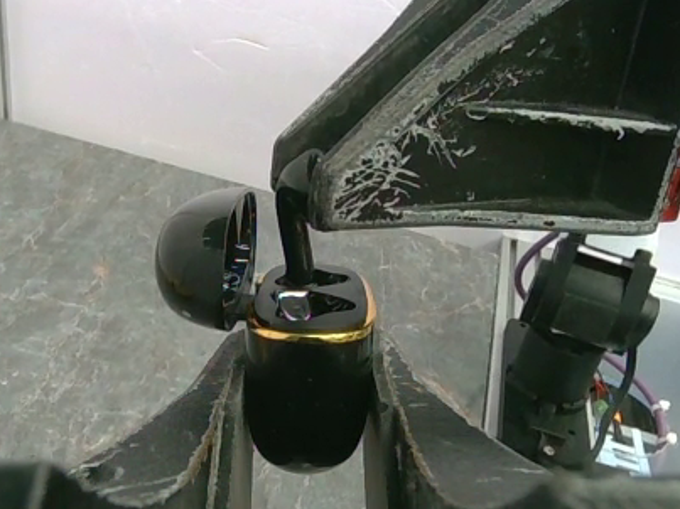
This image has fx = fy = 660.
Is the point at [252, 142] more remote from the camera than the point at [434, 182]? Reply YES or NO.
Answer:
YES
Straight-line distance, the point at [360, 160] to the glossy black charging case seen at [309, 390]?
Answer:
about 4.4 cm
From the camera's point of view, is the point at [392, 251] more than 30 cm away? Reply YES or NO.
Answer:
YES
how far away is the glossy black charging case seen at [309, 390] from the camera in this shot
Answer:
about 11.5 cm
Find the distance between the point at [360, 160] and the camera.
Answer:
about 12.7 cm
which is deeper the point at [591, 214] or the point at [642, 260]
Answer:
the point at [642, 260]
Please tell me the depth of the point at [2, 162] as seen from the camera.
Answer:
about 77.2 cm
